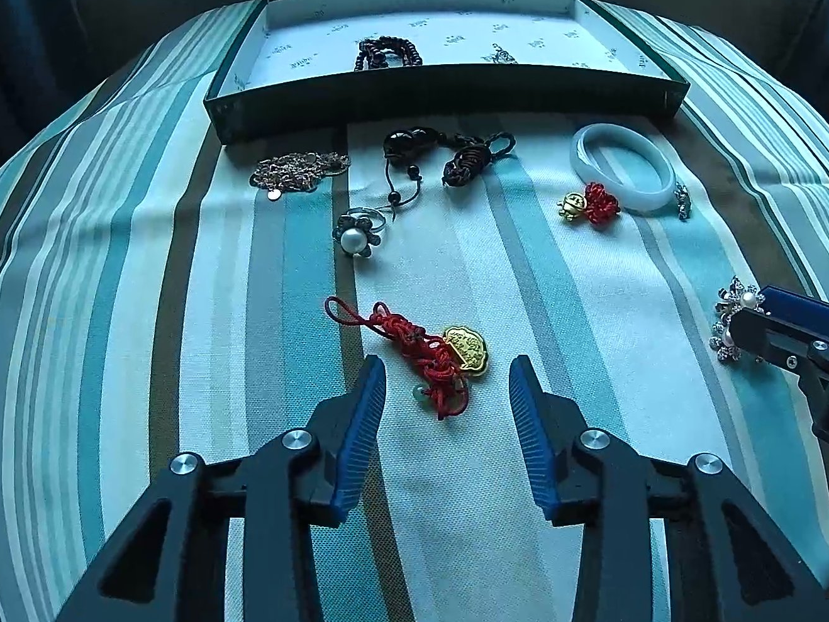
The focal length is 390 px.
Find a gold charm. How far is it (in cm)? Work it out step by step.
Location: (468, 343)
Edges: (457, 326), (482, 374)
Size in the image = sqrt((482 - 457)^2 + (374 - 326)^2) = 54 px
Real size: about 2.1 cm
Depth = focal length * real size / size in the image = 390 * 2.1 / 54 = 15.2 cm
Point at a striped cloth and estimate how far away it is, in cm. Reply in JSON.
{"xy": [133, 300], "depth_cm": 14.3}
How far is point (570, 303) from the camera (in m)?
0.160
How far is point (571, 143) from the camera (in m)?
0.209
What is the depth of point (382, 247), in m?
0.169
